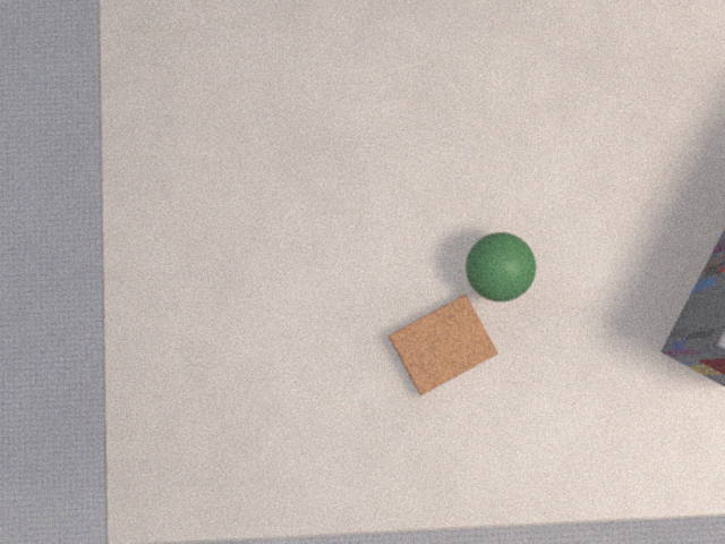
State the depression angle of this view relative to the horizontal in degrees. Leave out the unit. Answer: 83
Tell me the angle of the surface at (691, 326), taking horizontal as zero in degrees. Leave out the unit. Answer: 90
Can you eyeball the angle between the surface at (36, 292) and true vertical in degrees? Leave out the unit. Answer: 90
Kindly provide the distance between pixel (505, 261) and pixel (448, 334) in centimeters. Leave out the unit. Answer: 6
